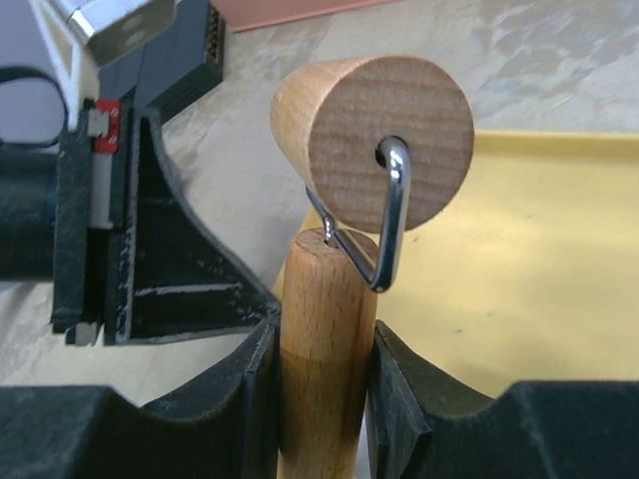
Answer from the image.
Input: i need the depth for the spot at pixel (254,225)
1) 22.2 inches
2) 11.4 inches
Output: 2) 11.4 inches
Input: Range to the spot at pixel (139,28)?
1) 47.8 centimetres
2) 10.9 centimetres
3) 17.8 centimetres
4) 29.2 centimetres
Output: 3) 17.8 centimetres
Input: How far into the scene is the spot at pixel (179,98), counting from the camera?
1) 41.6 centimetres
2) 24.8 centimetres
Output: 1) 41.6 centimetres
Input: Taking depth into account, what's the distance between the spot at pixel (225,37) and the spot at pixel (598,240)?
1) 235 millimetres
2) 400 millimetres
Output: 2) 400 millimetres
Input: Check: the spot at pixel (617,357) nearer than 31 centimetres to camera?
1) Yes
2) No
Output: 1) Yes
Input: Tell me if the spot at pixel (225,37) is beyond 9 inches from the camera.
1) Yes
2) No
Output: 1) Yes
